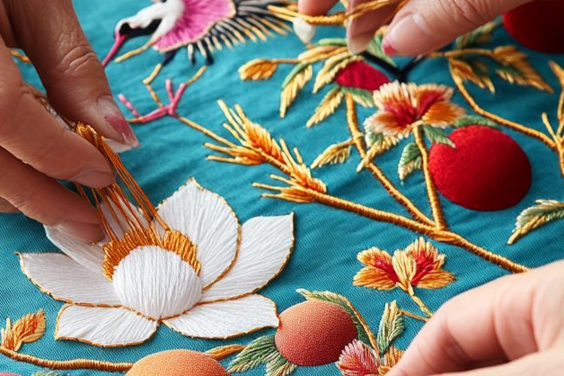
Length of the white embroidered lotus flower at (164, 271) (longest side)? 10.9cm
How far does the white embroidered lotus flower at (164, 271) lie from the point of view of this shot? 47.8cm
